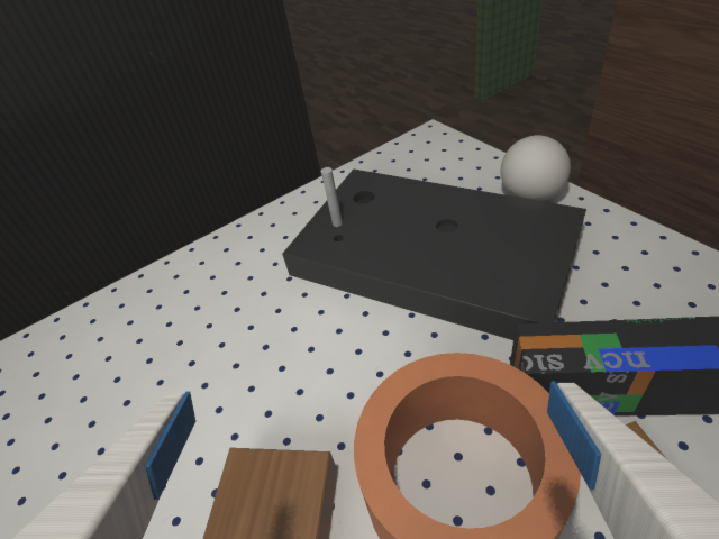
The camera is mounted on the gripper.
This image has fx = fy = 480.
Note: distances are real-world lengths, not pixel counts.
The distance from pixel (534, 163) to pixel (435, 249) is 11 cm.
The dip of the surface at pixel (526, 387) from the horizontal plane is 0°.
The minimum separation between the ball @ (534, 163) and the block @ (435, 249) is 1 cm.
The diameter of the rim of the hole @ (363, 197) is 2 cm.
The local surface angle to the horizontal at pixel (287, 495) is 0°.
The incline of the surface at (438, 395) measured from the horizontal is 90°.
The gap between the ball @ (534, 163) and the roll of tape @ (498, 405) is 19 cm.
